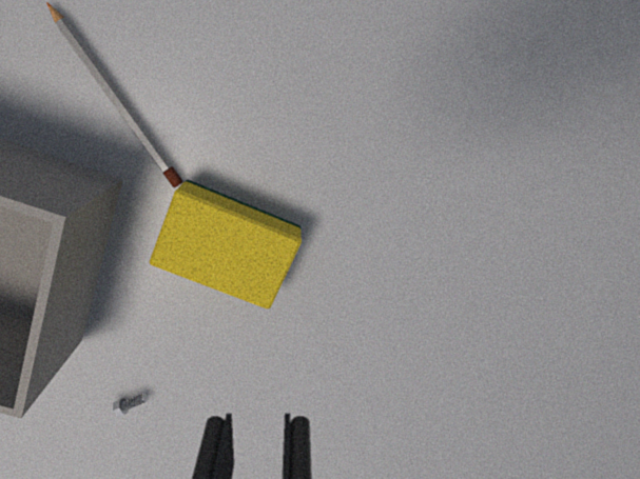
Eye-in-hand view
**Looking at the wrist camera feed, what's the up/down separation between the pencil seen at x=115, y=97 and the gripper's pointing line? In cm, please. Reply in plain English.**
Approximately 7.5 cm up.

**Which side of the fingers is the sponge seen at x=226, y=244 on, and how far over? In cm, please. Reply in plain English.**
About 3.8 cm left, I think.

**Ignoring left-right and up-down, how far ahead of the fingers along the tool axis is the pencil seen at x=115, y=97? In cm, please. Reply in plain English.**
21.9 cm in the pointing direction.

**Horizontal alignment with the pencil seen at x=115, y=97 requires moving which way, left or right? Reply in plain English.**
Left, as far as I can tell.

